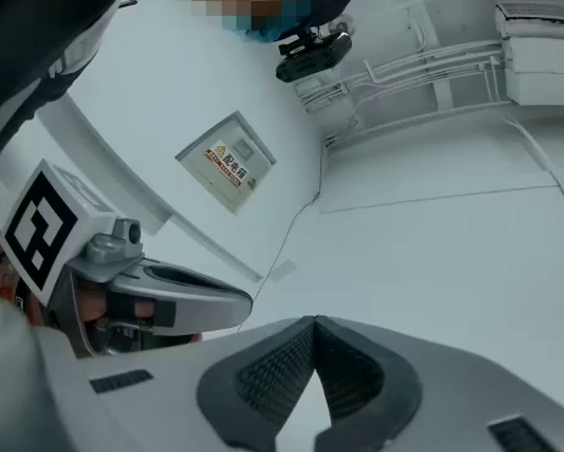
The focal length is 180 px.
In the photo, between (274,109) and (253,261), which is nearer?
(253,261)

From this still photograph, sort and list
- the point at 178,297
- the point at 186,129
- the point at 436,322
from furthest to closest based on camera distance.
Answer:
the point at 186,129 > the point at 436,322 > the point at 178,297

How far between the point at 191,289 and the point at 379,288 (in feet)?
2.97

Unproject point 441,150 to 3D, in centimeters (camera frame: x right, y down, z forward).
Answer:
(121.1, -59.6, 103.1)

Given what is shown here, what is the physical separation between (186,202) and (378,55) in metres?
1.88

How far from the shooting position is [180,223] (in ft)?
3.12

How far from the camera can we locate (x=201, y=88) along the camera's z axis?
1.00 m

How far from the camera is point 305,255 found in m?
1.27

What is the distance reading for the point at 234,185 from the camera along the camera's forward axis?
46.29 inches

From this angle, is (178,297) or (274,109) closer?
(178,297)

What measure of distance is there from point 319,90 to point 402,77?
77.9 cm

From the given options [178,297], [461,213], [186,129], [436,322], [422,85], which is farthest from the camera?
[422,85]

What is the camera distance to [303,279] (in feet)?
3.76

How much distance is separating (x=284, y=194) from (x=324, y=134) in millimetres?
978

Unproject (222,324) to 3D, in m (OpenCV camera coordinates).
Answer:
(-0.047, 0.075, 0.132)

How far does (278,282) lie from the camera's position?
50.10 inches

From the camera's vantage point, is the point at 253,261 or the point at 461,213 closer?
the point at 461,213

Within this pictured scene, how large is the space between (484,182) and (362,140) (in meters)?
1.25

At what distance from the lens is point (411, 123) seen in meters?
1.35

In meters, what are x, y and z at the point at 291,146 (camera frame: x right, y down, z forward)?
(0.071, -0.688, 1.523)

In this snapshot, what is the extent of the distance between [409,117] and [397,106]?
0.668 feet

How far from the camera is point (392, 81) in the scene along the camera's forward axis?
1.17 m

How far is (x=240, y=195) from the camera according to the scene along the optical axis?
1202 millimetres
